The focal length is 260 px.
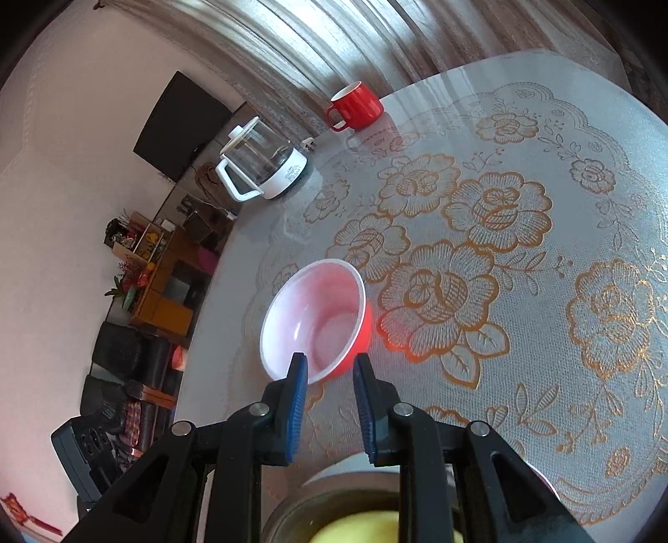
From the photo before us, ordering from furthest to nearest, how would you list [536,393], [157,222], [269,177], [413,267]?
[157,222], [269,177], [413,267], [536,393]

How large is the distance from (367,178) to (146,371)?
262.8cm

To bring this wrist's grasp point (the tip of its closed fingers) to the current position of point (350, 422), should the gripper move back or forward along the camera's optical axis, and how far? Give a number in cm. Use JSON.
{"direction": "forward", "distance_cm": 6.9}

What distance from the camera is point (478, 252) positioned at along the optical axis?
19.5 cm

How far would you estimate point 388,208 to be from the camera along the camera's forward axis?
29.6 cm

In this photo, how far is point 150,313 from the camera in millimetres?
2139

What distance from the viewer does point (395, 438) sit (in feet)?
0.223

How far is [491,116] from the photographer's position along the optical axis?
0.245m

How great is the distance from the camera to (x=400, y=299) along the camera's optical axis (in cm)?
22.6

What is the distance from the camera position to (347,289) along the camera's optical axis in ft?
0.739

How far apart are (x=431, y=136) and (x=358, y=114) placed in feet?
0.661

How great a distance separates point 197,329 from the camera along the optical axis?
49.9cm

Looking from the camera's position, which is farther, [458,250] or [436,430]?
[458,250]

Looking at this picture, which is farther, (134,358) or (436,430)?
(134,358)

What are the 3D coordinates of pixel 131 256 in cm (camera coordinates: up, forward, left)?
(40.0, 227.7, 224.6)

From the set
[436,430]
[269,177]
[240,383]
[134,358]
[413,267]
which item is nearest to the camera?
[436,430]

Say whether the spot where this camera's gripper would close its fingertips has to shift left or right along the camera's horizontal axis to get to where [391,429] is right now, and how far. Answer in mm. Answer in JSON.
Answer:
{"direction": "right", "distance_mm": 19}

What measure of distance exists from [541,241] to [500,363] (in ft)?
0.356

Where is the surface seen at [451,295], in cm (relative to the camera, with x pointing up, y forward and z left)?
(-0.3, 19.6, -10.2)

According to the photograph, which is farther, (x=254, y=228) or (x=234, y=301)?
(x=254, y=228)

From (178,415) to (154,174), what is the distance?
2500mm

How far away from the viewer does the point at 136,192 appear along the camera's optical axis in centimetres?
207.7

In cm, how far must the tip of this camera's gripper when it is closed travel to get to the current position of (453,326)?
11.1

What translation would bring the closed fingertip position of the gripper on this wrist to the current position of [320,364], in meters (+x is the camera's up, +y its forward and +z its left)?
(-0.036, 0.121, 0.009)

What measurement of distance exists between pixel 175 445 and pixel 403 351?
0.593 feet

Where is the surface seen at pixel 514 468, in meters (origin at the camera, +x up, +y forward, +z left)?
(-0.050, 0.044, -0.052)

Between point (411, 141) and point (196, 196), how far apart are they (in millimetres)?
2395
